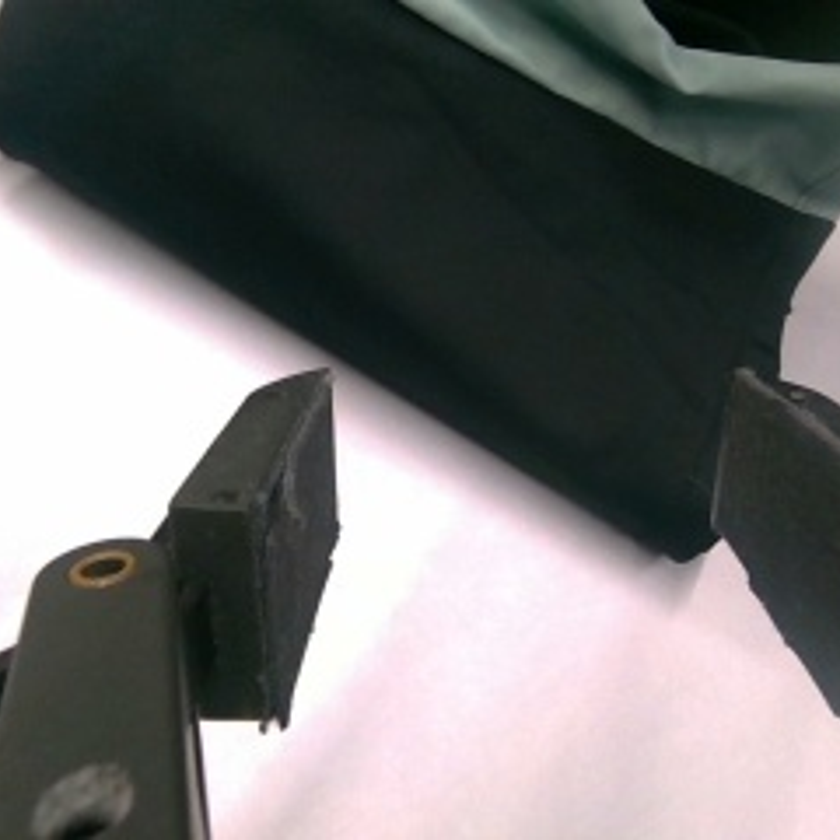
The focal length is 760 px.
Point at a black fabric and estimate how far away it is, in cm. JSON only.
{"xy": [509, 257], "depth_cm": 21.9}
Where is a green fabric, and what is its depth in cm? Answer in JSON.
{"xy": [813, 131], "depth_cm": 20.6}
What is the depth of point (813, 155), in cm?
21.2
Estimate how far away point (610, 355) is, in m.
0.225
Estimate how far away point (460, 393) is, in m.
0.216
